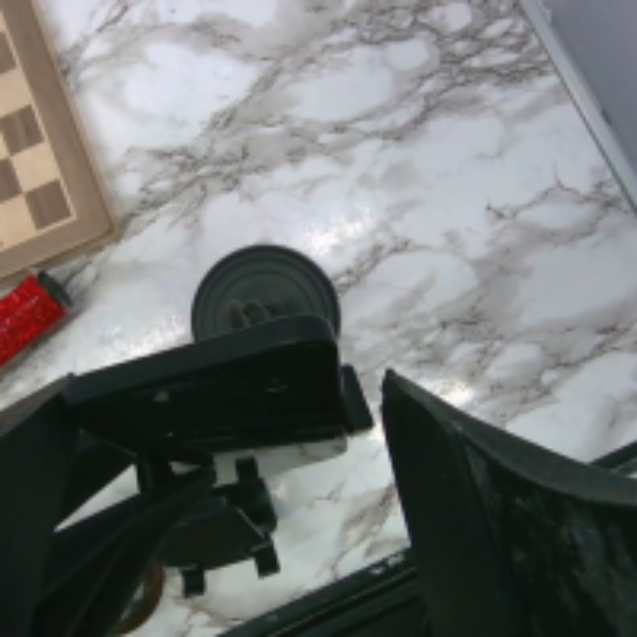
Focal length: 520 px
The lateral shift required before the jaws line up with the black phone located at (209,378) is 5 millimeters to the left.
